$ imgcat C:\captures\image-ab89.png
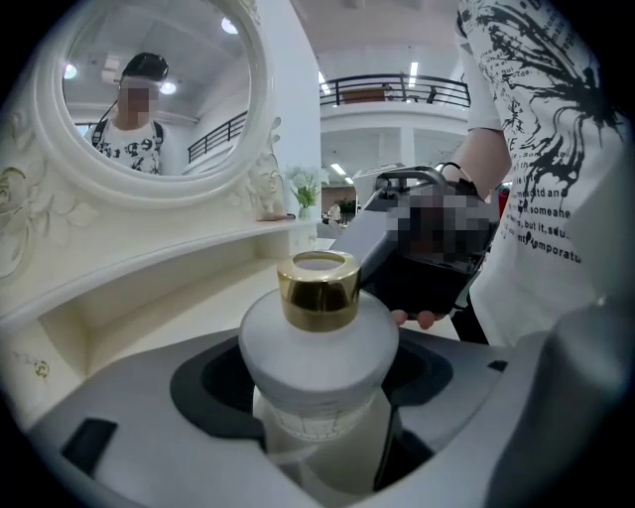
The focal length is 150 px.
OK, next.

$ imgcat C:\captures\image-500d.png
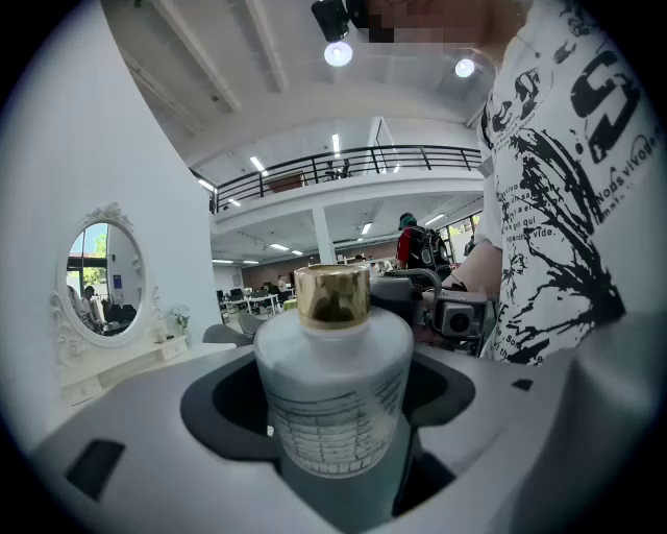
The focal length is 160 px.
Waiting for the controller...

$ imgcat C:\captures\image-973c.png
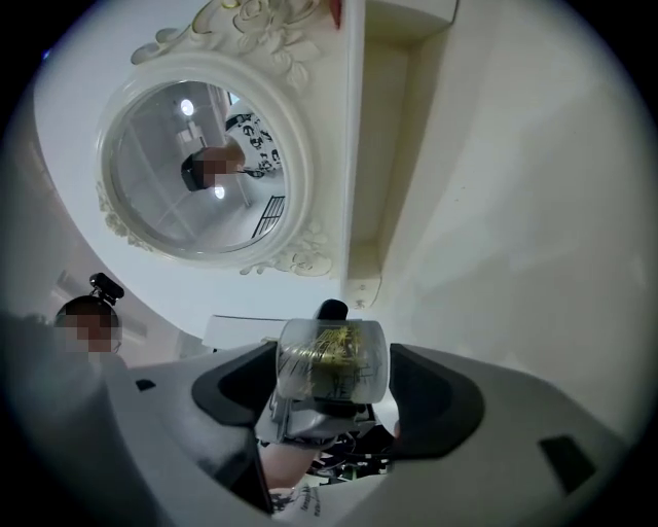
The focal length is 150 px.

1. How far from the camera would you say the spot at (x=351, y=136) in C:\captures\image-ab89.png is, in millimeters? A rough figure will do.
2493 mm
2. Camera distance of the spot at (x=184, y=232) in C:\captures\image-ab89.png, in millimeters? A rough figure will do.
212 mm
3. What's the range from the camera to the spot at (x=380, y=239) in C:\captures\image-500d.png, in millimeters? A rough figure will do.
5367 mm
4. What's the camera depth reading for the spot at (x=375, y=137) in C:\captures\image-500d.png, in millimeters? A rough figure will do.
3963 mm
